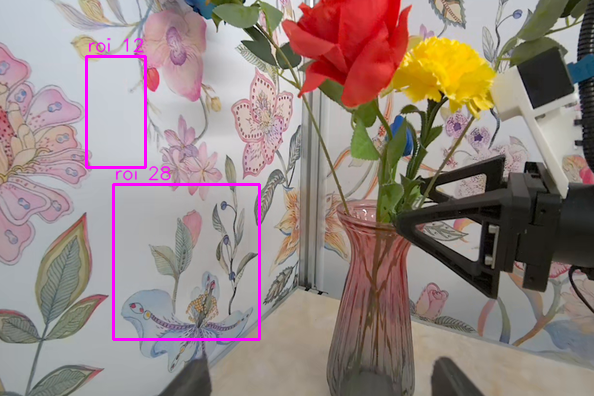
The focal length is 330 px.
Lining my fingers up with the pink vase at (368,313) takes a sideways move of 5.0 centimeters right.
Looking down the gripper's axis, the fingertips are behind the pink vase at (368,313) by 19.3 centimeters.
